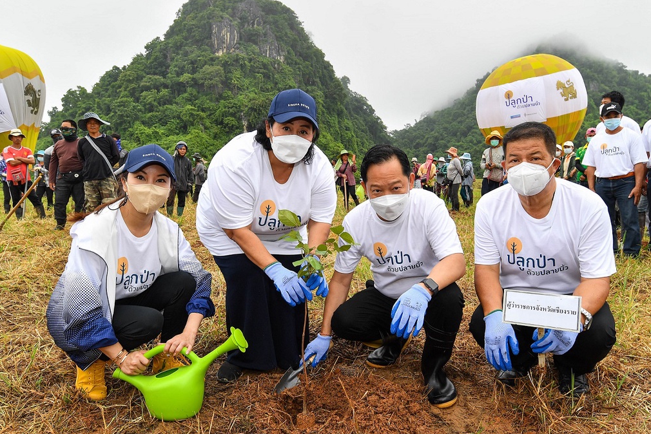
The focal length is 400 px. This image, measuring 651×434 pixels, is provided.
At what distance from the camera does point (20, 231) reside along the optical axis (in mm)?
5583

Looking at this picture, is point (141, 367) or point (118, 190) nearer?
point (141, 367)

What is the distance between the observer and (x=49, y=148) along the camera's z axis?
7.30m

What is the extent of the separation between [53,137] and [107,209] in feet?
25.2

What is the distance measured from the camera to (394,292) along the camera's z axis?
237 centimetres

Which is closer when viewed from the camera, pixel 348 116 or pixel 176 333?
pixel 176 333

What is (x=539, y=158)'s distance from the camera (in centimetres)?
203

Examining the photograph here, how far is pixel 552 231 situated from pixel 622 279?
8.09ft

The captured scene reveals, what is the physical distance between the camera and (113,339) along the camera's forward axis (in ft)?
6.36

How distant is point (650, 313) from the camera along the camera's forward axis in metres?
3.15

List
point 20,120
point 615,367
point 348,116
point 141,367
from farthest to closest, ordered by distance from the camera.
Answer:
point 348,116 → point 20,120 → point 615,367 → point 141,367

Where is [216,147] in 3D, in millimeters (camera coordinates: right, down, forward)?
(-9845, -6313, 36689)

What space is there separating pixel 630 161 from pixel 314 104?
4117mm

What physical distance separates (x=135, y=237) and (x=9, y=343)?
138 cm

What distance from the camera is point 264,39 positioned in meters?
60.2

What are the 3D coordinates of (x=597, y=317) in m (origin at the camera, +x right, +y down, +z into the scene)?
(1.32, 0.49, 1.97)

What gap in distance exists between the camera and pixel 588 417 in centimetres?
190

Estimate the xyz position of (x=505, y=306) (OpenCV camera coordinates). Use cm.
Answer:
(82, 41, 185)

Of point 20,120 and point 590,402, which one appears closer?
point 590,402

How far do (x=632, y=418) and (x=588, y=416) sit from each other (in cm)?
19

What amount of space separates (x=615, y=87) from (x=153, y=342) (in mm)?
43670

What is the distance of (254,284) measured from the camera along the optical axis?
2.33 meters

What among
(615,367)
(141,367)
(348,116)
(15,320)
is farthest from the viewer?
(348,116)
